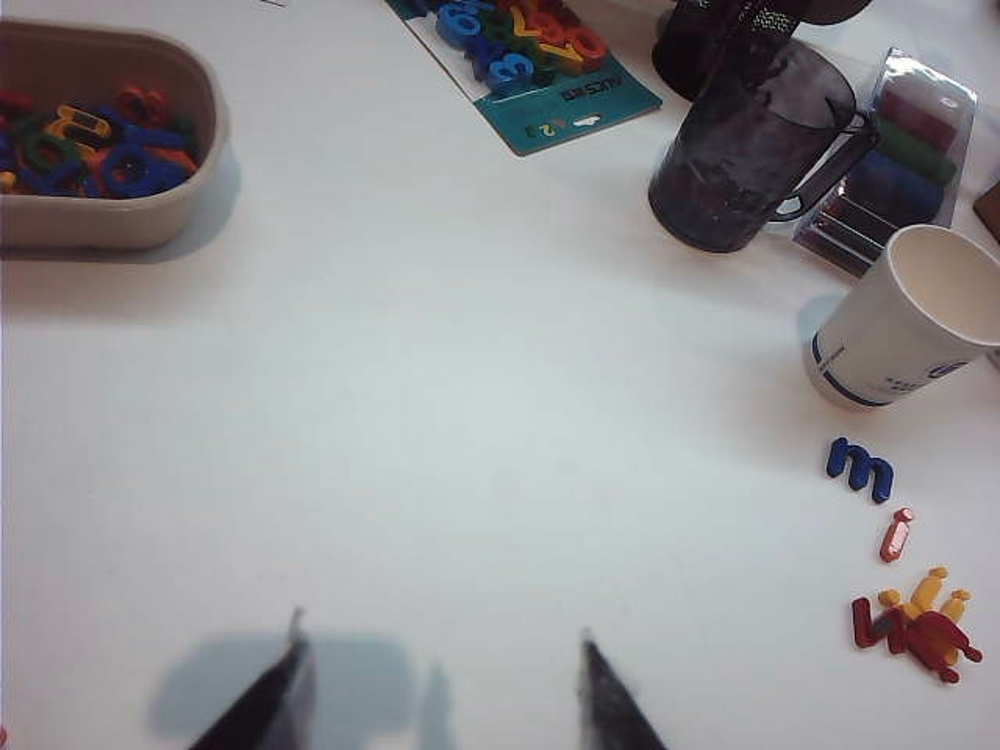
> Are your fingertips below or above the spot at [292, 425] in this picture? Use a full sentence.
The fingertips appear below the spot at [292, 425] in the picture.
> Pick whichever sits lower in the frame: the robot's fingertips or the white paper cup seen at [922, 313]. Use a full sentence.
In the frame, the robot's fingertips appear lower than the white paper cup seen at [922, 313].
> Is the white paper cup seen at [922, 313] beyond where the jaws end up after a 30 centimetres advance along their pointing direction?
No
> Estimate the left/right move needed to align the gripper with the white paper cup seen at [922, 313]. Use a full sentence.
The lateral move that lines the hand up with the white paper cup seen at [922, 313] is 19.1 centimetres to the right.
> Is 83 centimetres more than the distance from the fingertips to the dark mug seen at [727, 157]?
Yes
